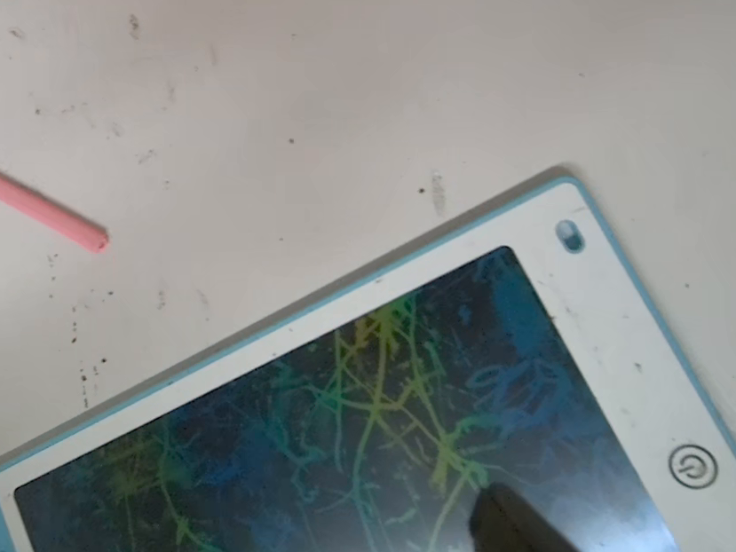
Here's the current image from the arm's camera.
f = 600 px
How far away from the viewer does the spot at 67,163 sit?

0.235 metres

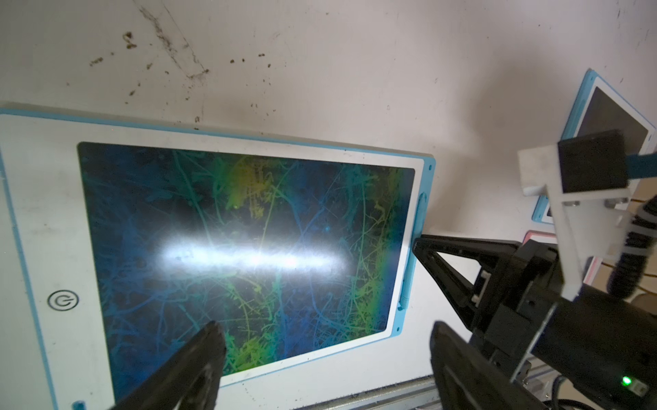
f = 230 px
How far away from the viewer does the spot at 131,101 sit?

0.126 metres

